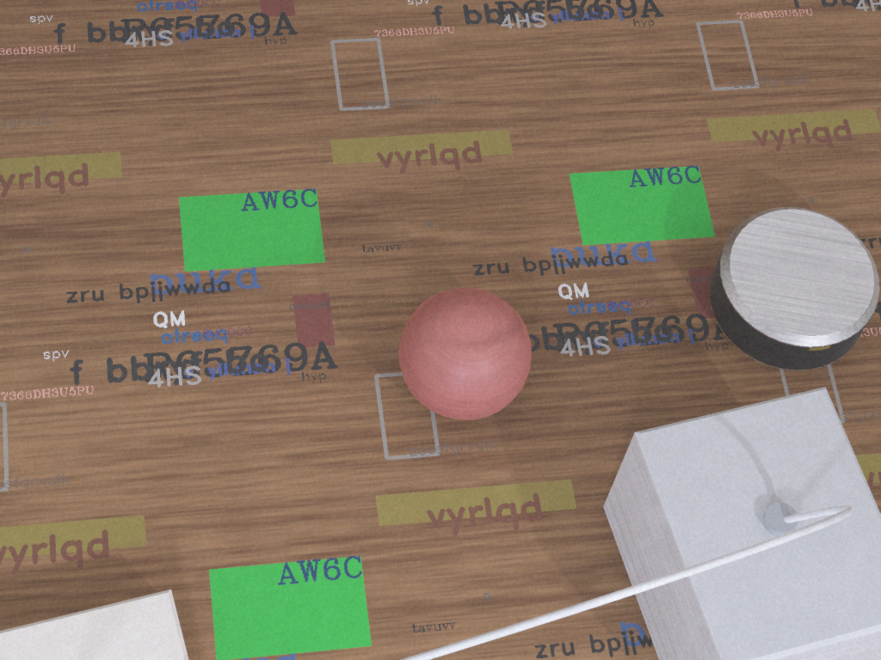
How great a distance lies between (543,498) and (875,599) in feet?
0.60

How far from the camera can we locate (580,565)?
95.4 cm

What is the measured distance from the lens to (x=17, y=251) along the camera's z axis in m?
1.01

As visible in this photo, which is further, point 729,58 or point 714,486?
point 729,58

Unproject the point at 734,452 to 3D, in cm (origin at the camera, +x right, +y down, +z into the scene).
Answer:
(13.6, 5.7, 89.0)

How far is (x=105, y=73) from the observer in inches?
42.08

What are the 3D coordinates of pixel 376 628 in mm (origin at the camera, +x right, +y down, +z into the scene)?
(-31, 144, 928)

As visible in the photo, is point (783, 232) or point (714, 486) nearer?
point (714, 486)

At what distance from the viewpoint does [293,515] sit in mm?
953

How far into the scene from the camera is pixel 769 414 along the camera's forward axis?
90.2cm

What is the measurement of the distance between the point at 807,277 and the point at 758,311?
0.117 ft

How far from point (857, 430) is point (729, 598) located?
0.19 metres

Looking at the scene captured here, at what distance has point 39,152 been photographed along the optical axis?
3.412 feet

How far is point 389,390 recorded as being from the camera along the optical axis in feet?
3.25

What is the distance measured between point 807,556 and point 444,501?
190mm

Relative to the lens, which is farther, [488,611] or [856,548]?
[488,611]

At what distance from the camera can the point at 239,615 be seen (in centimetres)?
92.5
